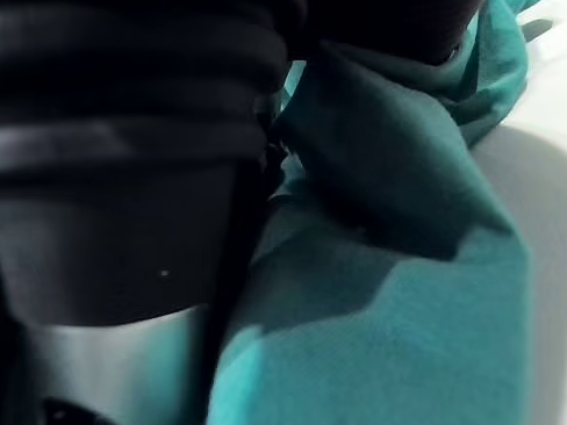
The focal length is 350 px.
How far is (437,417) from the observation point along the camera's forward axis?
0.064 metres

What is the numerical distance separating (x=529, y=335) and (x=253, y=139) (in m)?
0.081

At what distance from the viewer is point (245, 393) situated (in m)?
0.053

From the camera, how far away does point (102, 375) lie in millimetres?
62

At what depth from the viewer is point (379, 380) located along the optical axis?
0.068 metres

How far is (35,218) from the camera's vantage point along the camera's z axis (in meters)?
0.057

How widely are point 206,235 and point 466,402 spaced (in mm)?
62

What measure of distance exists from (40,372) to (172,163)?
0.047 metres

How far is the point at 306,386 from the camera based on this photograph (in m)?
0.057

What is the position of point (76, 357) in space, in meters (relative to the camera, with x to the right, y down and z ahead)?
(-0.038, 0.027, 0.062)

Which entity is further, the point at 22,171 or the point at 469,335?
the point at 469,335

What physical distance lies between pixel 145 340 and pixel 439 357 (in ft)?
0.208

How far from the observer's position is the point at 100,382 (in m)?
0.062

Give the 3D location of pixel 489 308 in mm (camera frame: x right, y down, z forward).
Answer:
(52, 24, 86)

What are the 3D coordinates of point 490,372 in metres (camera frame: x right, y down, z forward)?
(0.046, 0.036, 0.076)

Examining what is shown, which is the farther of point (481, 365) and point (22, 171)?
point (481, 365)

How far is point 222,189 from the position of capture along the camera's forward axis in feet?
0.221

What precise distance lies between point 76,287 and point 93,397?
0.069 feet

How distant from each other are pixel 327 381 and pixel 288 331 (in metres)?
0.011

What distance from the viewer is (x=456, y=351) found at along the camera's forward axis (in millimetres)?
80
